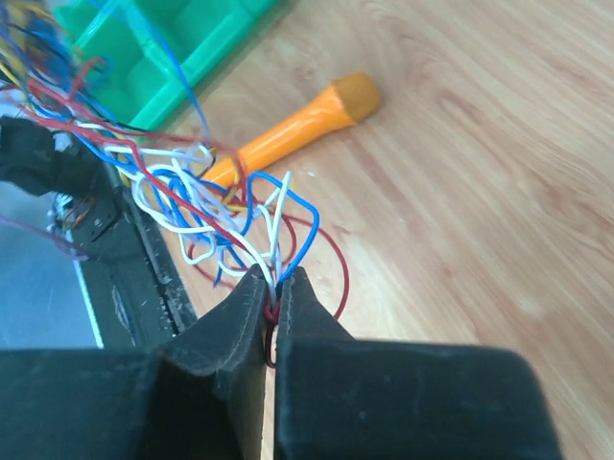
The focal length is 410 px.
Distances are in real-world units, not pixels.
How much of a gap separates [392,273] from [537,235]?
122 mm

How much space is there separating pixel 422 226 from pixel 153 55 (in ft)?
1.278

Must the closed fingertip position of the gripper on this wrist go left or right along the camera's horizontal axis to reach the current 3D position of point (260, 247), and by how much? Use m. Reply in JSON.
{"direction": "left", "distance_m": 0.039}

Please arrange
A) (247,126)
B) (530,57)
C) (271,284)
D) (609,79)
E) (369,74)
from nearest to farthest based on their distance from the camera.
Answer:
(271,284)
(609,79)
(530,57)
(369,74)
(247,126)

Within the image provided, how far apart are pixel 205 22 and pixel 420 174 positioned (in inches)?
15.81

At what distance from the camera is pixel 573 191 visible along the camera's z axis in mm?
332

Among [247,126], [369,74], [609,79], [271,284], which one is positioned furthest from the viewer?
[247,126]

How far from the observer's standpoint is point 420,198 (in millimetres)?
388

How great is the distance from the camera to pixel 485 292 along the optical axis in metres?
0.347

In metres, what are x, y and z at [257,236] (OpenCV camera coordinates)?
(-0.056, 0.007, 0.462)

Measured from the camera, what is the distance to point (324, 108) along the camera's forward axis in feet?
1.336

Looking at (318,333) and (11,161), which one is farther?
(11,161)

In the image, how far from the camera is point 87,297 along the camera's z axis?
57.8 cm

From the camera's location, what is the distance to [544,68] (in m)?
0.360

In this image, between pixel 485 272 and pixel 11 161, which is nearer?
pixel 485 272

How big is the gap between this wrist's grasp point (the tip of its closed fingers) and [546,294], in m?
0.269

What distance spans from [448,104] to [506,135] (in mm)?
61

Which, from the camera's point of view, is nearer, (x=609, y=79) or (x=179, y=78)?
(x=609, y=79)

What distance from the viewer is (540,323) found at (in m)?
0.325

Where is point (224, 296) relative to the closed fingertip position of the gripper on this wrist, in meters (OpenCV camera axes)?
(-0.083, 0.060, 0.322)

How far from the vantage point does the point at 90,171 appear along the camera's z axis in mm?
609

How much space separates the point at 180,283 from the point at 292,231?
0.176 meters

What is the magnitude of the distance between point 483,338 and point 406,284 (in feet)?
0.250

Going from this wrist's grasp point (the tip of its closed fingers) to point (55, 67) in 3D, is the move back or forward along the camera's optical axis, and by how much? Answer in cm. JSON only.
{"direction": "forward", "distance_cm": 8.0}

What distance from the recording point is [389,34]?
17.25 inches

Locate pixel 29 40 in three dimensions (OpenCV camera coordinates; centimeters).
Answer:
(-15.4, -10.5, 21.9)

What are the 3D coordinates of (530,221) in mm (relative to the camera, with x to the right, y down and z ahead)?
(181, -7, 342)
